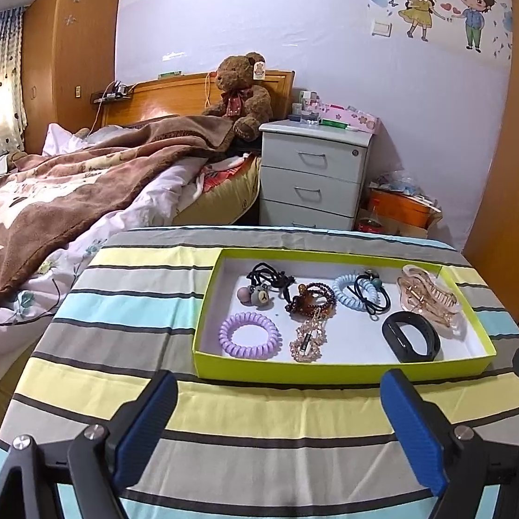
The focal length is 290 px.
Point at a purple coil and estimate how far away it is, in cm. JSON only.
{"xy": [272, 348], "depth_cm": 24.2}
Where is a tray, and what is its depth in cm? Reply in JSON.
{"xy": [355, 355], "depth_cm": 24.9}
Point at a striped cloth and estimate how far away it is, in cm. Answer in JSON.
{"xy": [283, 481], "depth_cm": 16.3}
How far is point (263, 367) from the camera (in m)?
0.206
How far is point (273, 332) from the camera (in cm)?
25.2
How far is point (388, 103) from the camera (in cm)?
108.0
